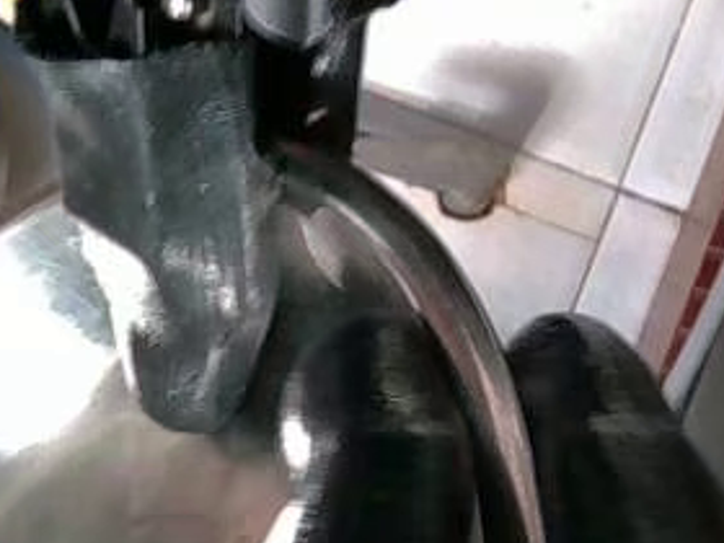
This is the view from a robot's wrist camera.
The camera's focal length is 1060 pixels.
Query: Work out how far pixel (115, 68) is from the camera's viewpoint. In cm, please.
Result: 10.5 cm
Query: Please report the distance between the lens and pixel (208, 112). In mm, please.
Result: 111 mm
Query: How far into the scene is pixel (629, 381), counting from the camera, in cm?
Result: 8.7 cm
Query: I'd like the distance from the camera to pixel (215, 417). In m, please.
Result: 0.158 m
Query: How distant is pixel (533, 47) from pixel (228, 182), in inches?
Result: 17.9 in
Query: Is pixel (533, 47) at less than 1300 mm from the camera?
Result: Yes
